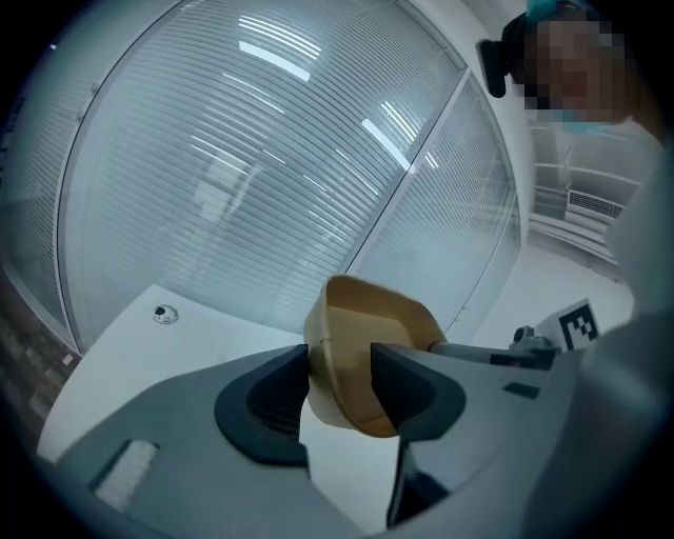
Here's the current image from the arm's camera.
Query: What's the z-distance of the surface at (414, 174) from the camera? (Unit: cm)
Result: 46.3 cm
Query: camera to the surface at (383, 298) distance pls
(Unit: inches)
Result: 5.8 in
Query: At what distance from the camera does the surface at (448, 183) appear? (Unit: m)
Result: 0.560 m
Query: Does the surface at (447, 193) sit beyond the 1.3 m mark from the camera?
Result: no
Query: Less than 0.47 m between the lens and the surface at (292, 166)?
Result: yes
